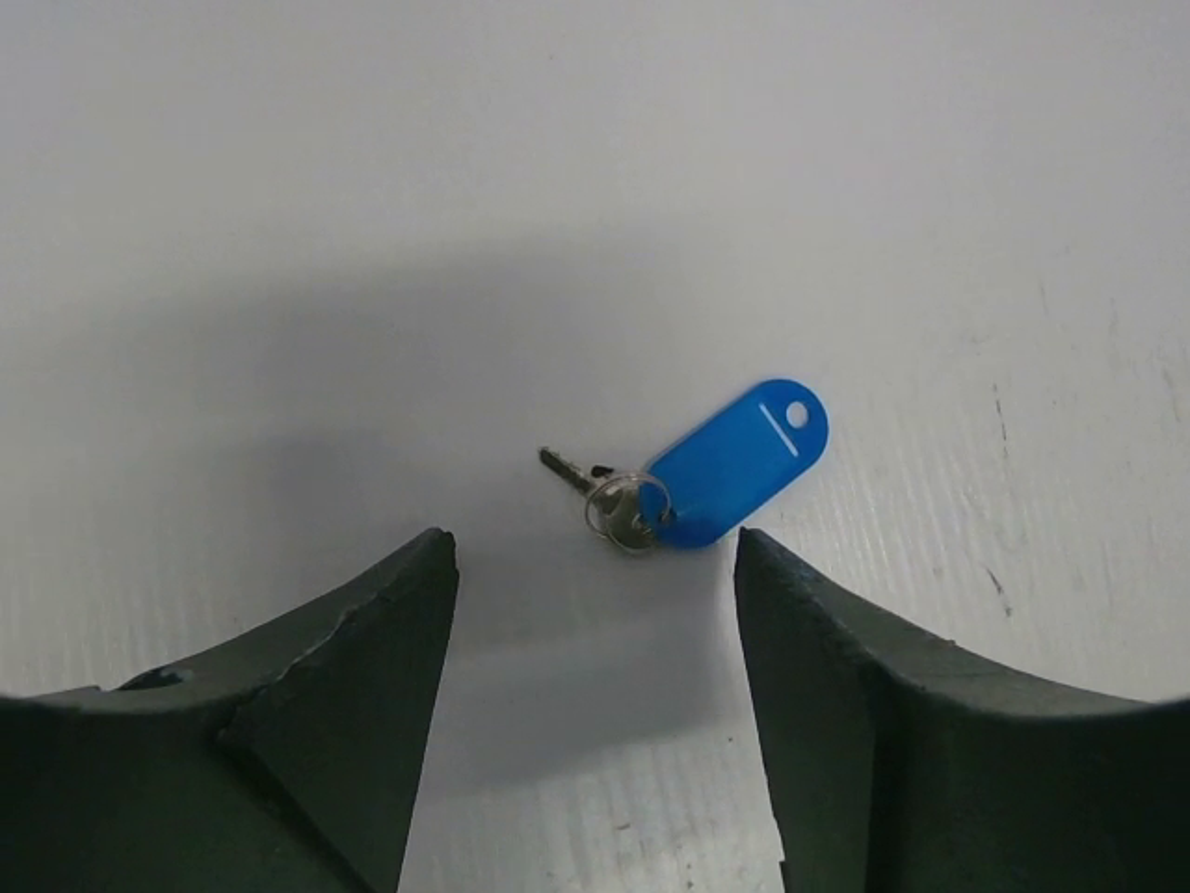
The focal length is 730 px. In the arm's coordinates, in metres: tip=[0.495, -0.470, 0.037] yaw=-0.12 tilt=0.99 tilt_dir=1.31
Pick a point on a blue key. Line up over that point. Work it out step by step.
Blue key: pixel (750, 451)
Spot straight below the gripper: (590, 541)
Gap right in the picture ≈ 0.034 m
Gap up in the picture ≈ 0.020 m
Picture right, in the arm's axes = (cos(yaw), sin(yaw)) = (cos(-0.12), sin(-0.12)) = (0.993, -0.120)
Picture up, in the arm's axes = (-sin(yaw), cos(yaw)) = (0.120, 0.993)
Move = gap right × picture right + gap up × picture up = 0.034 × (0.993, -0.120) + 0.020 × (0.120, 0.993) = (0.036, 0.016) m
Goal = tip + move = (0.495, -0.470) + (0.036, 0.016) = (0.531, -0.454) m
Length of the move = √(0.036² + 0.016²) = 0.039 m
Lined up before the move (within 0.02 m)? 0.039 ≥ 0.02, so no
